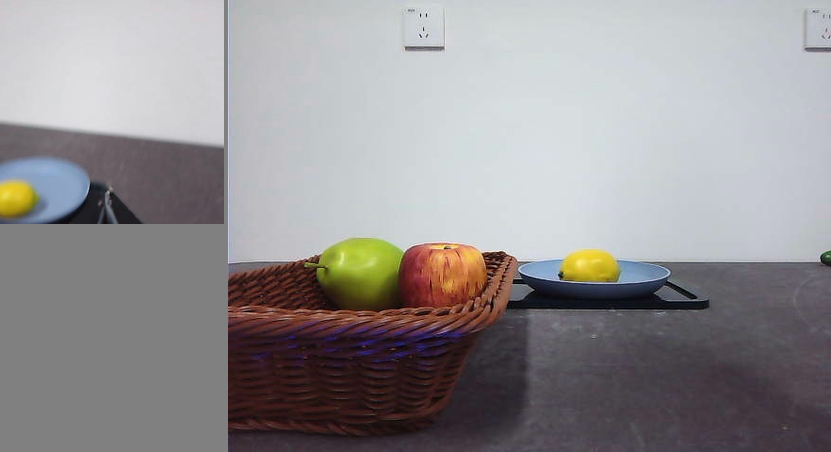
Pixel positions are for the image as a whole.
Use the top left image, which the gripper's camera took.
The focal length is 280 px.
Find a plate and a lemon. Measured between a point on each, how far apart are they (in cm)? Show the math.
Plate: pixel (64, 184), depth ≈ 52.8 cm
Lemon: pixel (11, 197), depth ≈ 41.6 cm
Offset in the image plane ≈ 6.1 cm
Depth offset = 52.8 - 41.6 = 11.2 cm
Total distance = sqrt(offset in the image plane^2 + depth offset^2) = sqrt(6.1^2 + 11.2^2) = 12.8 cm
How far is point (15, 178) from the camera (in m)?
0.536
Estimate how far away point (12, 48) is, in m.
0.783
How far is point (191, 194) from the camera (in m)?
0.542
